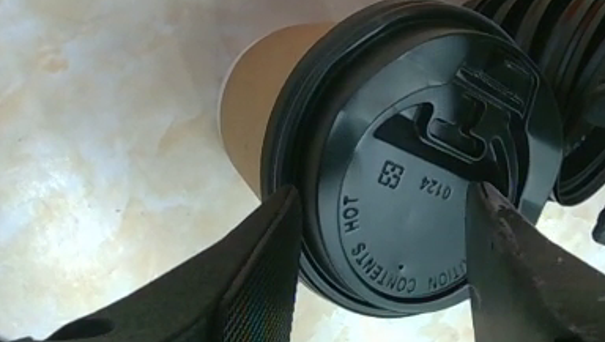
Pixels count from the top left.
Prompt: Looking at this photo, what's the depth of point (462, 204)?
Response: Point (462, 204) sits about 18.3 cm away.

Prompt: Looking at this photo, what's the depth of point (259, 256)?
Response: Point (259, 256) sits about 10.5 cm away.

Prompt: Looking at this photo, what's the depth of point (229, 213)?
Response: Point (229, 213) sits about 26.8 cm away.

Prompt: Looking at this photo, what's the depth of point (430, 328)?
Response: Point (430, 328) sits about 32.8 cm away.

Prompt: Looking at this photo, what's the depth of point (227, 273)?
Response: Point (227, 273) sits about 9.8 cm away.

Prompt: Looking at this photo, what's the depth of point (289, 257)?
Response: Point (289, 257) sits about 12.7 cm away.

